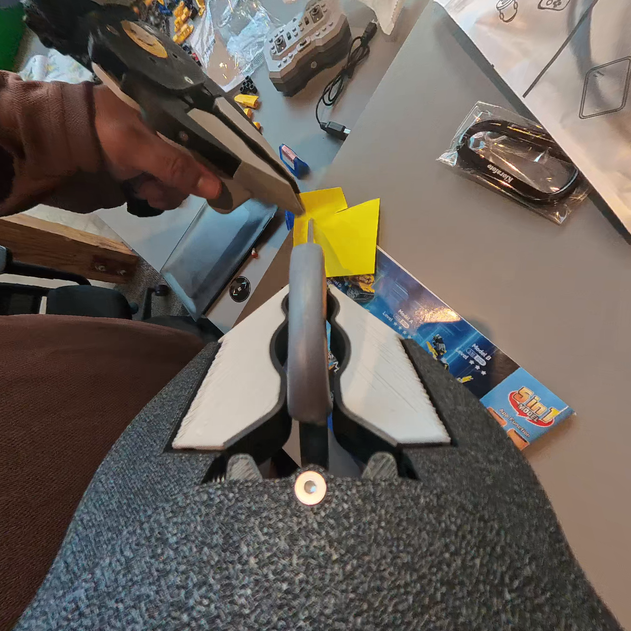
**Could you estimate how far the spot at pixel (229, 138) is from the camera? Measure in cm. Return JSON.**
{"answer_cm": 19.0}

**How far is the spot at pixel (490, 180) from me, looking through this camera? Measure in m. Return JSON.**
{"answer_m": 0.181}

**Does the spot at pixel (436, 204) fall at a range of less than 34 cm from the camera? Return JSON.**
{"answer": true}

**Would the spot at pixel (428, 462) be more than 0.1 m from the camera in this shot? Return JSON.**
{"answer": false}

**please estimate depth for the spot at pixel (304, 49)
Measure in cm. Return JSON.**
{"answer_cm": 31.2}

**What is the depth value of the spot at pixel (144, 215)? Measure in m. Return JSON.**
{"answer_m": 0.247}

